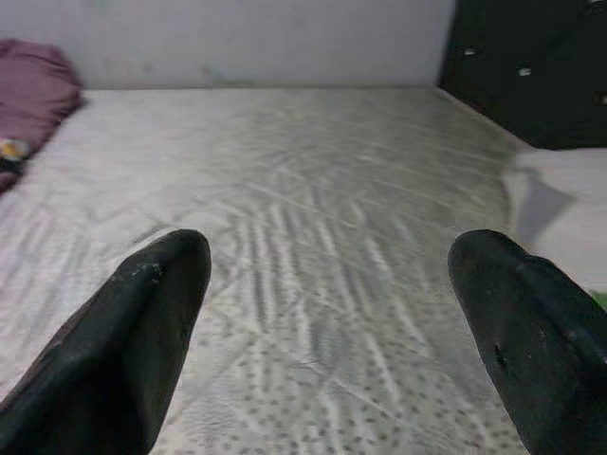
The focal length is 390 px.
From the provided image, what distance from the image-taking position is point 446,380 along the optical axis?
446 mm

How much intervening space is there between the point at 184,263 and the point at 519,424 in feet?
0.246

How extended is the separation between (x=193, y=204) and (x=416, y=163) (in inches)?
20.29

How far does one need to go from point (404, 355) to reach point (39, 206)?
0.672 m

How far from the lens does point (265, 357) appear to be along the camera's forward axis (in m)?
0.460

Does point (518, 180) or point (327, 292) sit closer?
point (327, 292)

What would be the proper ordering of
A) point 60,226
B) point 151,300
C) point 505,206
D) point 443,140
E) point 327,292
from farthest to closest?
point 443,140 → point 505,206 → point 60,226 → point 327,292 → point 151,300

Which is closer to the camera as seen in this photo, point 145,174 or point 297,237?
point 297,237

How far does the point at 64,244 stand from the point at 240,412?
415 millimetres

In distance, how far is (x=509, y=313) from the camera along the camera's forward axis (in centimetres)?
7.4

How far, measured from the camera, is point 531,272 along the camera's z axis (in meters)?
0.071

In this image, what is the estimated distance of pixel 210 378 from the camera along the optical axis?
1.424ft

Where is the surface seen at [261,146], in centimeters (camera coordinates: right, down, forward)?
(-11.1, -20.3, 92.7)

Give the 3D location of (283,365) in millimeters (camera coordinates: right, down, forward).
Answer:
(-28, 159, 453)

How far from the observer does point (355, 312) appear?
523 millimetres

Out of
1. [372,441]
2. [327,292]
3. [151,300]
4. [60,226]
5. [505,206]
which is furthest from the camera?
[505,206]

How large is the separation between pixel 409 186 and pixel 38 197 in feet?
2.383

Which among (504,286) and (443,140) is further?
(443,140)

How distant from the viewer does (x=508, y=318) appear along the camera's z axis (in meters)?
0.075

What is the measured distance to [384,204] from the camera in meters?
0.749

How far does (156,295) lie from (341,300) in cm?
48.4

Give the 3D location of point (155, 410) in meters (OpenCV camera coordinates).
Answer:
(-0.029, 0.034, 0.072)

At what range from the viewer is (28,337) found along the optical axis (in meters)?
0.469
